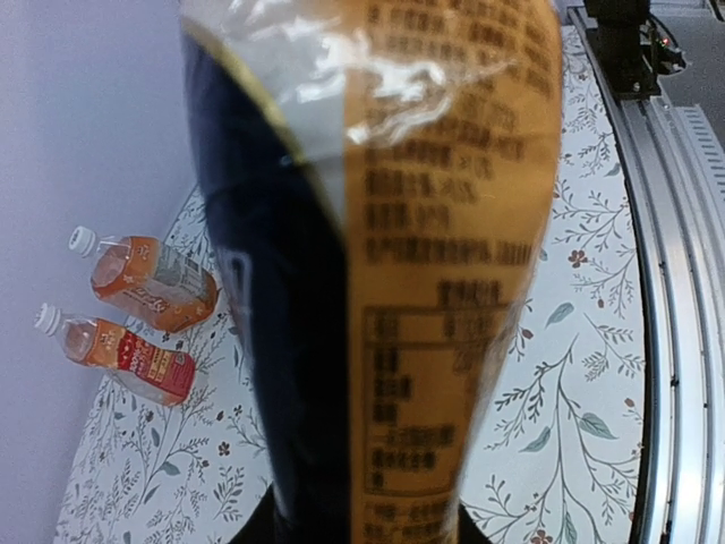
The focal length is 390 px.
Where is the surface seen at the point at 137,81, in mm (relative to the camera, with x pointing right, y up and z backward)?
(-423, 356, -597)

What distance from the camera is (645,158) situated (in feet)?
1.07

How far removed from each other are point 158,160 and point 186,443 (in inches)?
20.67

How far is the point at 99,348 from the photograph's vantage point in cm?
32.0

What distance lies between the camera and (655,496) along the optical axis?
18.3 cm

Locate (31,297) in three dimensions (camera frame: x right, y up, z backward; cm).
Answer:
(-49.8, -4.6, -44.0)

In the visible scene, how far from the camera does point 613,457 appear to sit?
215 millimetres

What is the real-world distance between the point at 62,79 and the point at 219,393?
1.872 feet

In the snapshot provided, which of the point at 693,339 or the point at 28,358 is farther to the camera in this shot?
the point at 28,358

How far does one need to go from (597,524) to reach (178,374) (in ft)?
1.41

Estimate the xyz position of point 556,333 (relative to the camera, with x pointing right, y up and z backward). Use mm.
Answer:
(162, -55, -286)

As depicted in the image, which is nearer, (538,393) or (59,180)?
(538,393)

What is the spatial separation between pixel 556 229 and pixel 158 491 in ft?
1.72

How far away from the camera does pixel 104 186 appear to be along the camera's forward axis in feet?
1.83

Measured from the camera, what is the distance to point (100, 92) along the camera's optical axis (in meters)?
0.53

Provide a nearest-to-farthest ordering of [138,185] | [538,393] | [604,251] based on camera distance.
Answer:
[538,393] → [604,251] → [138,185]

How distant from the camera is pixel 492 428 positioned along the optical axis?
0.27 metres

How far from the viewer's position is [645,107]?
356mm

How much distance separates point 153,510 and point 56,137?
56.6 cm

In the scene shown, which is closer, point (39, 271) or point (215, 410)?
point (215, 410)

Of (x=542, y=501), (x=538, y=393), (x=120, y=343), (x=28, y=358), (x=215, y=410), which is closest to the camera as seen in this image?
(x=542, y=501)

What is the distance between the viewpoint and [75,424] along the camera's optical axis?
0.48 m

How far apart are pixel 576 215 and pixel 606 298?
9.3cm
